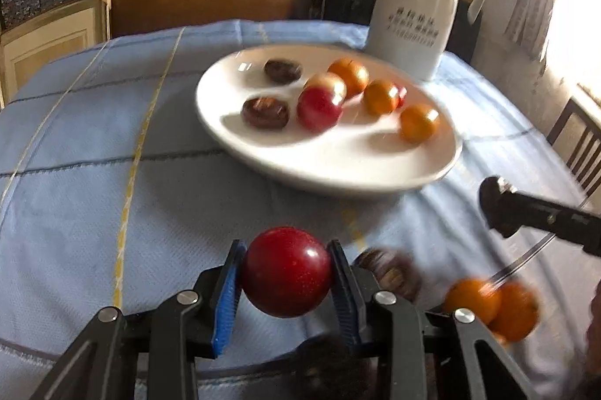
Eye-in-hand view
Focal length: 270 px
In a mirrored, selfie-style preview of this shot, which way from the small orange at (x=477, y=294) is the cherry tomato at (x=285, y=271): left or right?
Right
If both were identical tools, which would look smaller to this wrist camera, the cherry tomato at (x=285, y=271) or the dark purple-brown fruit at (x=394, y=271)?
The dark purple-brown fruit
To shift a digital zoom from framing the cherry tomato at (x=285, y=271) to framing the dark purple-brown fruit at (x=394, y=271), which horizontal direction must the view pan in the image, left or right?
Right
